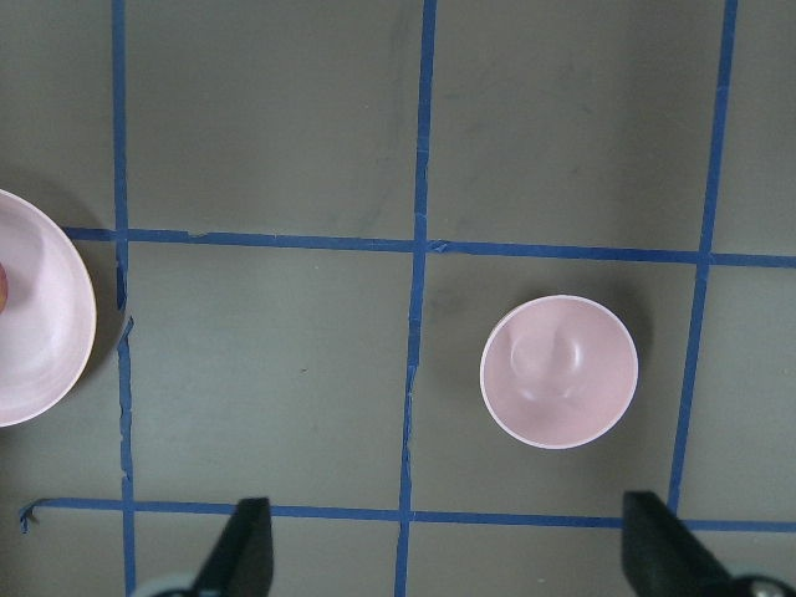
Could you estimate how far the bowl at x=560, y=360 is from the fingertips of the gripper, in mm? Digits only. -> 358
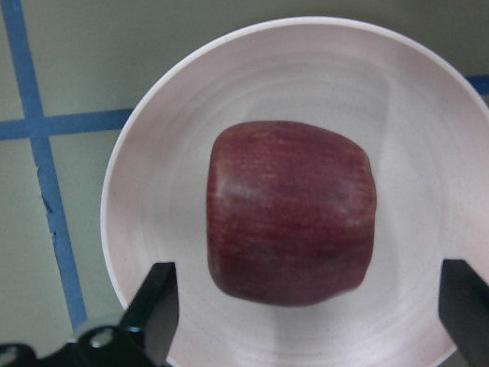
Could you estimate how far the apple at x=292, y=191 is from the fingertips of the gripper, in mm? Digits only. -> 31
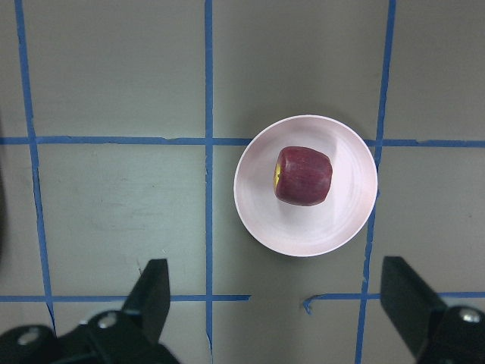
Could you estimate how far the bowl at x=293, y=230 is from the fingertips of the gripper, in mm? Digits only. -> 366
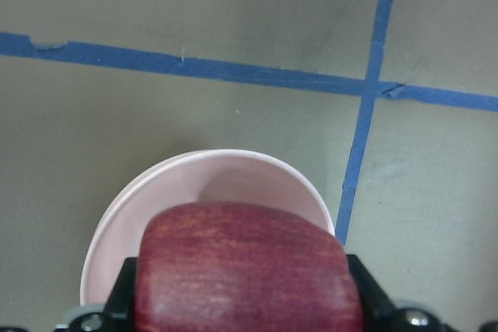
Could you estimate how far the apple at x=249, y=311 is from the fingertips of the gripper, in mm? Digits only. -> 43
